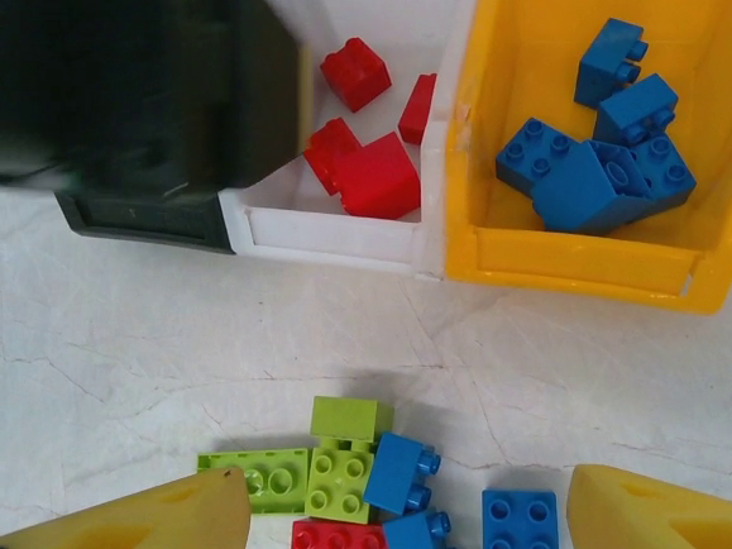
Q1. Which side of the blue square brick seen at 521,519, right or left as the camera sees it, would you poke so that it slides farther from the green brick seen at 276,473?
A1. left

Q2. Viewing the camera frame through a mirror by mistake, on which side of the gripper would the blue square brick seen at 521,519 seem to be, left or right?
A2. left

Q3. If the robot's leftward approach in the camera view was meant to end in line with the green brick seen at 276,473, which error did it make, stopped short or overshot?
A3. stopped short

